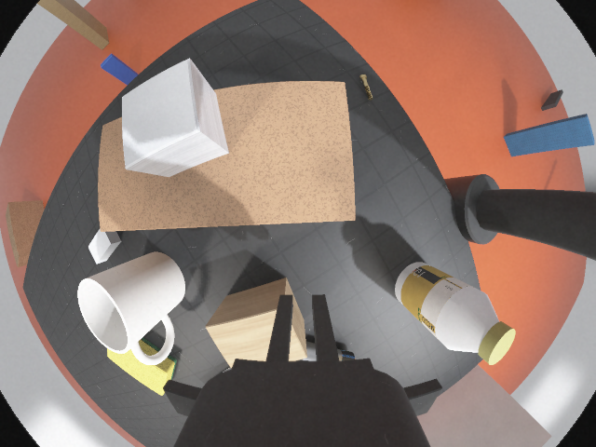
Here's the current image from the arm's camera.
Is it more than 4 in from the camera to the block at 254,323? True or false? True.
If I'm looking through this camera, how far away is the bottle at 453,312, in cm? 11.9 cm.
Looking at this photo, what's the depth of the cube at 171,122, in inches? 3.1 in.
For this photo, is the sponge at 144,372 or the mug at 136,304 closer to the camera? The mug.
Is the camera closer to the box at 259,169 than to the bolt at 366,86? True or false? True.
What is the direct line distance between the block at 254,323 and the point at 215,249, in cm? 9.5 cm.
